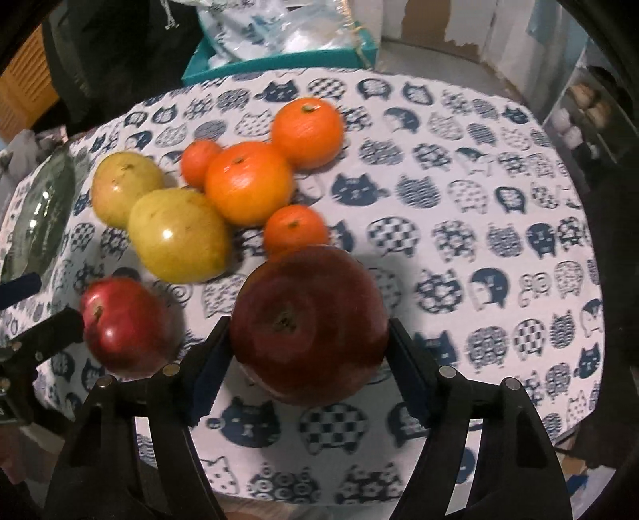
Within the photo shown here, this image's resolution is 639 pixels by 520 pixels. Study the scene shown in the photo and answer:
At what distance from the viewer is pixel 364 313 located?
8.3 cm

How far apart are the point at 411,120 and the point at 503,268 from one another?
172 mm

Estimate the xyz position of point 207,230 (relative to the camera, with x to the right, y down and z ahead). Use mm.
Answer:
(-62, -17, 141)

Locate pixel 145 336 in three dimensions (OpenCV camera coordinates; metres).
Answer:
(-0.098, 0.047, 0.120)

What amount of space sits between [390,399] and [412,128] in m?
0.243

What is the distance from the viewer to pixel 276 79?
0.229 m

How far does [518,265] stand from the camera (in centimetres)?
15.6

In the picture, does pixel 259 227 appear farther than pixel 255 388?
Yes

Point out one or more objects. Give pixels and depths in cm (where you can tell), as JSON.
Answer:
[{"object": "glass plate", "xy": [40, 216]}, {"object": "pears", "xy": [180, 236], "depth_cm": 13.1}, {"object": "shiny red apple", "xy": [126, 328], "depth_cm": 11.0}, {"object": "darker red apple", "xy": [308, 324], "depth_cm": 7.8}]

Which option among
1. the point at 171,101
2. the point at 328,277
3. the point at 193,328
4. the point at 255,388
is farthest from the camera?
the point at 171,101

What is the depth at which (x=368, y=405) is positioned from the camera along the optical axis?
0.421ft

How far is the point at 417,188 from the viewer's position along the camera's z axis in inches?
7.62

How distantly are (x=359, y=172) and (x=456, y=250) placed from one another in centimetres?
10.5

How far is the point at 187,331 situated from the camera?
0.161 m

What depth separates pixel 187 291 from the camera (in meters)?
0.174

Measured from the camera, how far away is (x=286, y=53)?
0.300m

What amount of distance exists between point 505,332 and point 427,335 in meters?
0.073

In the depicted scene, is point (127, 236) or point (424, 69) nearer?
point (127, 236)
